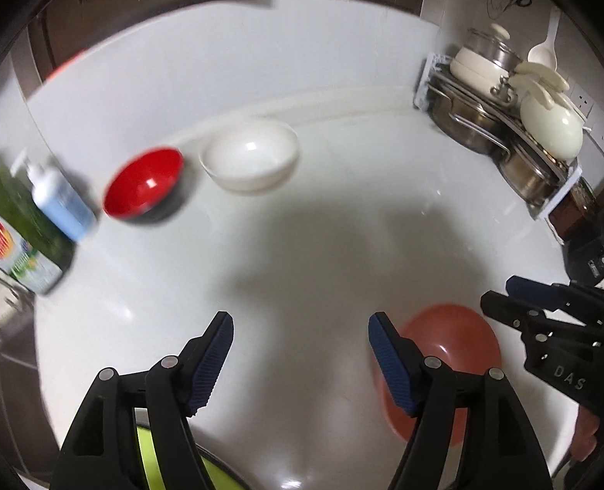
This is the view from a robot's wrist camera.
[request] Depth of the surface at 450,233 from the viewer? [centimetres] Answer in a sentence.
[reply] The estimated depth of the surface at 450,233 from the camera is 26.7 centimetres.
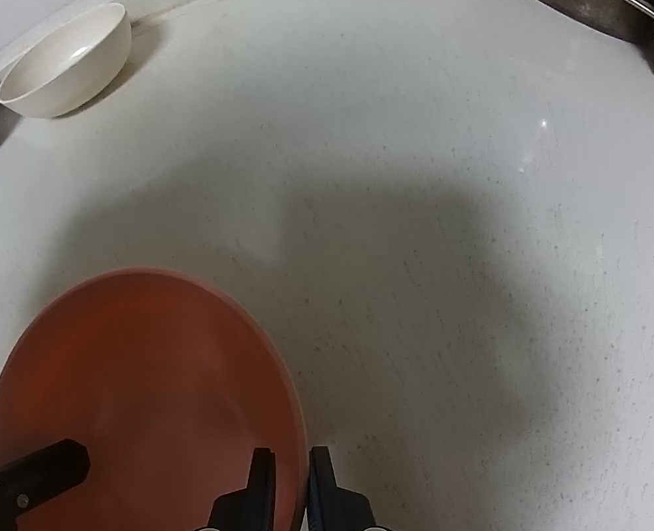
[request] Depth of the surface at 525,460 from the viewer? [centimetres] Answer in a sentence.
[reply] The estimated depth of the surface at 525,460 from the camera is 13.3 centimetres.
